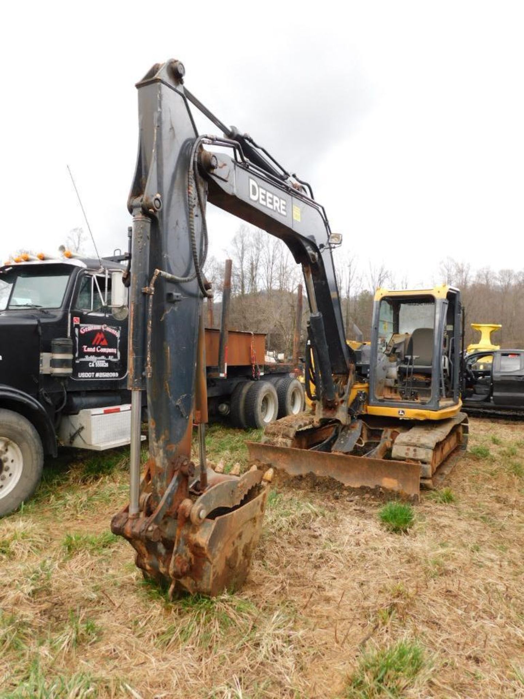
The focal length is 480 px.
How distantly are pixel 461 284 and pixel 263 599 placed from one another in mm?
42279

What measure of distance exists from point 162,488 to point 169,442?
0.26m

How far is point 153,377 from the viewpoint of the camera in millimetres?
2812

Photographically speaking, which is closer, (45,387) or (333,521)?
(333,521)

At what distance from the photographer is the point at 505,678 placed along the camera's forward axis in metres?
2.38

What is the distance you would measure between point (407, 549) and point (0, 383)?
13.6 feet

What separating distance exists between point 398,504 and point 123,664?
2909mm

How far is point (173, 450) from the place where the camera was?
285 cm

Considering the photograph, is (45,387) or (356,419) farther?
(356,419)

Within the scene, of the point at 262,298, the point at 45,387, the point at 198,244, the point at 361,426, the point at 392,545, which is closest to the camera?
the point at 198,244

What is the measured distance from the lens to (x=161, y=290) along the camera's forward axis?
2789 mm

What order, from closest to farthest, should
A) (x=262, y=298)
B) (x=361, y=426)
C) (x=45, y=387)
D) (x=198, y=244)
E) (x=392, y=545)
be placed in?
(x=198, y=244)
(x=392, y=545)
(x=45, y=387)
(x=361, y=426)
(x=262, y=298)

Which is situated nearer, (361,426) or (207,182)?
(207,182)

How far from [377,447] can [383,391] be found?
3.36ft

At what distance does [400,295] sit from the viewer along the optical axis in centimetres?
670

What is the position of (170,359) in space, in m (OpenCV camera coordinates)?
(-0.54, 0.06, 2.83)

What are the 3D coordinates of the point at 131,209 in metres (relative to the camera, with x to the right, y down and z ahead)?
(-0.75, -0.81, 2.78)

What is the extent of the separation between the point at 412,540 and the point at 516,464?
3457 mm

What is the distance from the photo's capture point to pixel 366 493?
200 inches

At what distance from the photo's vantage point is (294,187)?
190 inches

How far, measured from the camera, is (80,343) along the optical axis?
18.4ft

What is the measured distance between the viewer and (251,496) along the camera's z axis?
3.27 metres

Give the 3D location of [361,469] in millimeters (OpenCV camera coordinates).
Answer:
(1060, 1286, 5141)
